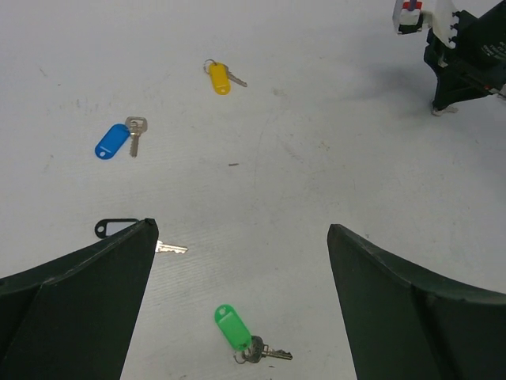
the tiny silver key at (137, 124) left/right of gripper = left
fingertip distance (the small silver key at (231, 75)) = 32.6 cm
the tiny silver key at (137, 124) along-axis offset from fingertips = 21.6 cm
